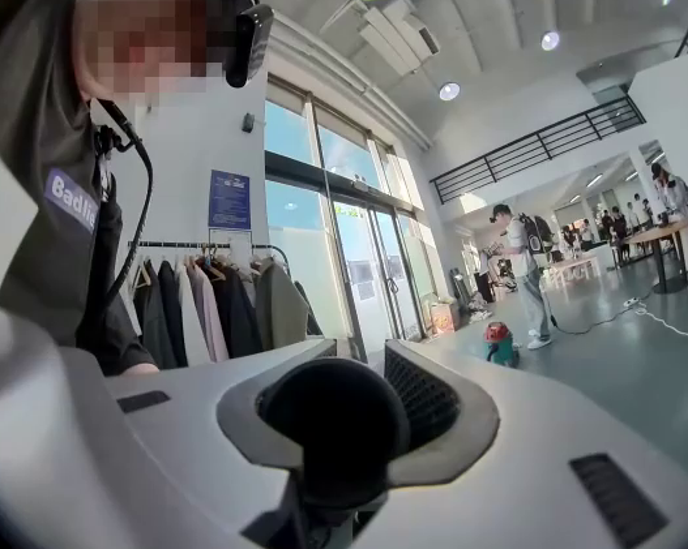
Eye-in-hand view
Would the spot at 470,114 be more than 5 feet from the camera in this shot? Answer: yes
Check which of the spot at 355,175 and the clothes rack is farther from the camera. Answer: spot at 355,175
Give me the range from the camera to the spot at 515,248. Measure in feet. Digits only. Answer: 6
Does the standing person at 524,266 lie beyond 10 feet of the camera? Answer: no
